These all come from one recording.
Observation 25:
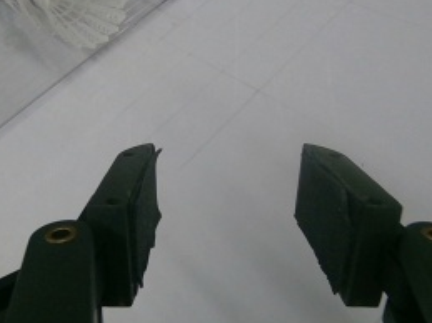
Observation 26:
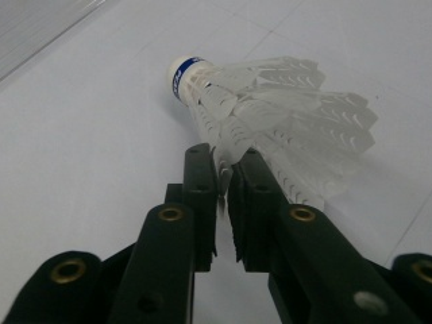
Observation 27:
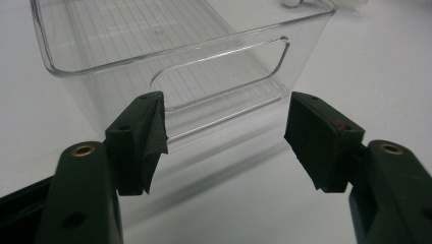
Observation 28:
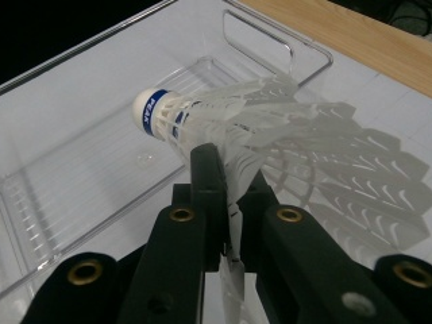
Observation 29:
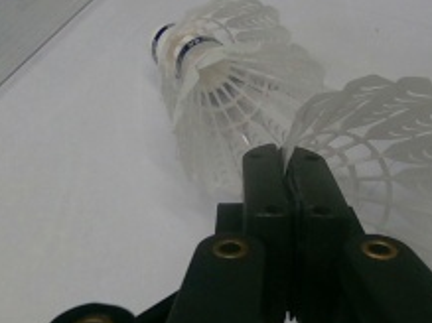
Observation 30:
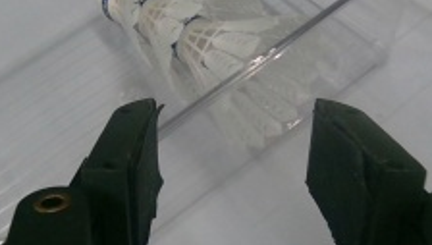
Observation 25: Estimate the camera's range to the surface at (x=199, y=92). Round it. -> 9 inches.
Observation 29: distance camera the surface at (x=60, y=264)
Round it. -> 8 inches.
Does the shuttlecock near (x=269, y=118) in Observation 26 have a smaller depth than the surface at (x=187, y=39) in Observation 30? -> Yes.
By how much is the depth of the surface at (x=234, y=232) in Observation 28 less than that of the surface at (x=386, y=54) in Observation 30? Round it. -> 6 inches.
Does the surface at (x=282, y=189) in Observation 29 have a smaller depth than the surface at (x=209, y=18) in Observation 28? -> Yes.
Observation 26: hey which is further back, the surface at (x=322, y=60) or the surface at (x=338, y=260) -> The surface at (x=322, y=60).
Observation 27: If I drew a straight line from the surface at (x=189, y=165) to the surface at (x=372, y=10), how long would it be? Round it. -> 13 inches.
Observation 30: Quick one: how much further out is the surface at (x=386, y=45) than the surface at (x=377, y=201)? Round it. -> 6 inches.
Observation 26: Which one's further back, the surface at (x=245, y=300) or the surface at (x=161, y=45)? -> The surface at (x=161, y=45).
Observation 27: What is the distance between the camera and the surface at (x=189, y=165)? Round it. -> 6 inches.
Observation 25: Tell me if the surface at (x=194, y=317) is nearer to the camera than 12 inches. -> Yes.
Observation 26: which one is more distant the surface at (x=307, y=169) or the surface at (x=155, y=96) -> The surface at (x=155, y=96).
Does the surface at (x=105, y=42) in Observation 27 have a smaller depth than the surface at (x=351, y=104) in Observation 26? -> No.
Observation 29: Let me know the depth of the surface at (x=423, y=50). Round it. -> 7 inches.
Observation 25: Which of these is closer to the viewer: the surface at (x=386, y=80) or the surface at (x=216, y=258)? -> The surface at (x=216, y=258).
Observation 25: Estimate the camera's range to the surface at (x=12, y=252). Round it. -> 8 inches.
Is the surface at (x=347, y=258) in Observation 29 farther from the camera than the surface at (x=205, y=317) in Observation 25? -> No.
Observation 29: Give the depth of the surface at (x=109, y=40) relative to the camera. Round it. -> 11 inches.
